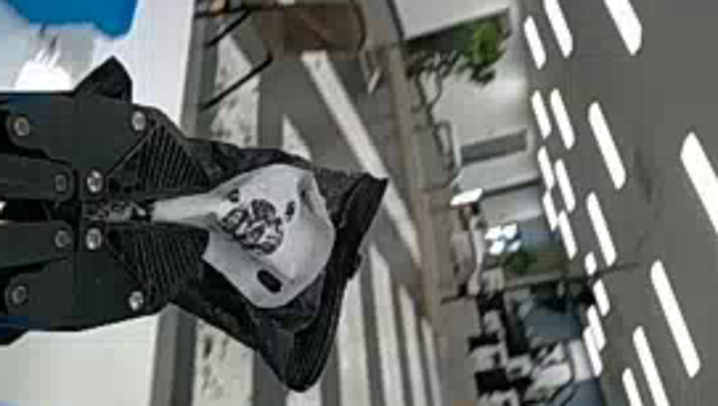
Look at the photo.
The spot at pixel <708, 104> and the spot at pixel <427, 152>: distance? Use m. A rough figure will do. My estimate is 3.85 m.
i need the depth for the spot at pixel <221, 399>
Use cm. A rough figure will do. Somewhere near 203 cm.
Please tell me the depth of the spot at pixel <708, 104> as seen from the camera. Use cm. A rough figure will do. The spot at pixel <708, 104> sits about 379 cm away.
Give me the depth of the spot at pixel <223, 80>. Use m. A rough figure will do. 2.78 m.
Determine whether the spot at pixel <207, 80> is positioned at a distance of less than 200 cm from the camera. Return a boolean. False
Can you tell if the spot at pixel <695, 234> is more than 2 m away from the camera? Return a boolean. True
